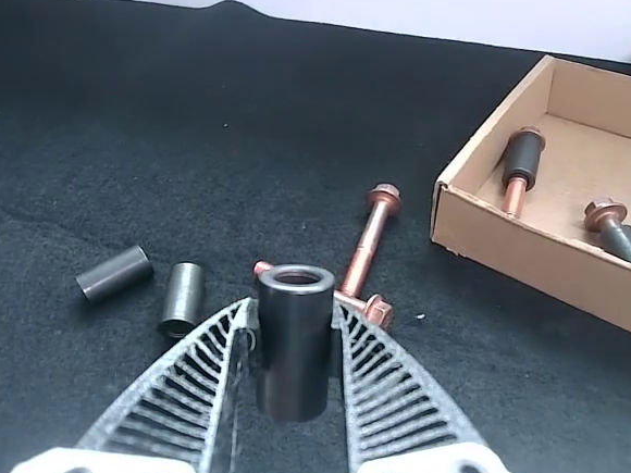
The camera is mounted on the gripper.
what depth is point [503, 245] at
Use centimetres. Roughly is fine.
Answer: Maybe 24 centimetres.
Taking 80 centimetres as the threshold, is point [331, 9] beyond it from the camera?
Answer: No.
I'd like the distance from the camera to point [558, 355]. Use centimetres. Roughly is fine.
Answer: I'd estimate 22 centimetres.
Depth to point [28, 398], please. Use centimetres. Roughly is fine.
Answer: The camera is 22 centimetres from point [28, 398].
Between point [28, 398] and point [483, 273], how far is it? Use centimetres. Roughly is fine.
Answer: It's about 22 centimetres.
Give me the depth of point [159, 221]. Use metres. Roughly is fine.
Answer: That's 0.29 metres.
